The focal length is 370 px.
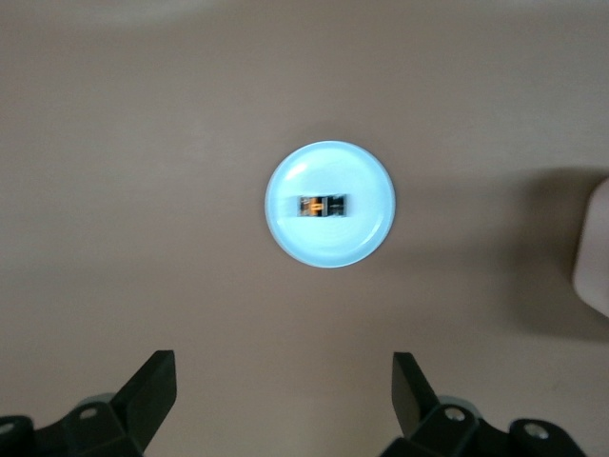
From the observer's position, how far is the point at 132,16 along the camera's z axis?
1.765 ft

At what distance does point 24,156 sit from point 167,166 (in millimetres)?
240

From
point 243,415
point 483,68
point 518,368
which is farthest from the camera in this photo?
point 243,415

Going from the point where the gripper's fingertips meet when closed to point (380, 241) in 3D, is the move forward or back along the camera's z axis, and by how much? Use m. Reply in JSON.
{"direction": "forward", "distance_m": 0.383}

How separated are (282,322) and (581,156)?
19.96 inches

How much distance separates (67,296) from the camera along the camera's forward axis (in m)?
0.62

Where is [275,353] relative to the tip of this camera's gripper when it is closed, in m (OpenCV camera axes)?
(-0.043, 0.138, 0.444)

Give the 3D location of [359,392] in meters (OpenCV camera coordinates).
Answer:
(0.086, 0.265, 0.608)

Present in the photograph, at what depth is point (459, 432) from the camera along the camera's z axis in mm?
96

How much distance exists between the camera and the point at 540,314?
1.846 ft

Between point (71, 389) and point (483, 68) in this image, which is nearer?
point (483, 68)

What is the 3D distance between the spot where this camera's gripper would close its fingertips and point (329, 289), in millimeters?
422

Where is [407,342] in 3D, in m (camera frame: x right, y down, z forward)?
(0.160, 0.175, 0.587)

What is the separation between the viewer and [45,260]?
614mm

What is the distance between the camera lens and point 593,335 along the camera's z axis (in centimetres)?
56.1

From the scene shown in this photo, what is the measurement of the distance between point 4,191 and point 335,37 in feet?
1.91

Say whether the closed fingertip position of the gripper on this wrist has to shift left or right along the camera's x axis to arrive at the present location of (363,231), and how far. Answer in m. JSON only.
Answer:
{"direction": "right", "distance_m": 0.094}

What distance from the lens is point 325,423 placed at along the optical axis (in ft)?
2.04

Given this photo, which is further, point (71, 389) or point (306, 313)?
point (71, 389)

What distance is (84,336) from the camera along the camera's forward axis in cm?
63.2

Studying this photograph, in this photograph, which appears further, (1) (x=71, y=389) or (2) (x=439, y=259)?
(1) (x=71, y=389)

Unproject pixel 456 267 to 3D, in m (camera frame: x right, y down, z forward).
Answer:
(0.227, 0.053, 0.561)

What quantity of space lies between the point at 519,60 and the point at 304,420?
64.4 centimetres

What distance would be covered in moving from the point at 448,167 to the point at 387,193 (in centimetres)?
9.8

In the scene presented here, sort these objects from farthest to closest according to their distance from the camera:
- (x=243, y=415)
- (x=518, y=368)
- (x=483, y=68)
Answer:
(x=243, y=415), (x=518, y=368), (x=483, y=68)

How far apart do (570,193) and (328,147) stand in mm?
357

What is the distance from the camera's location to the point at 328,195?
1.802ft
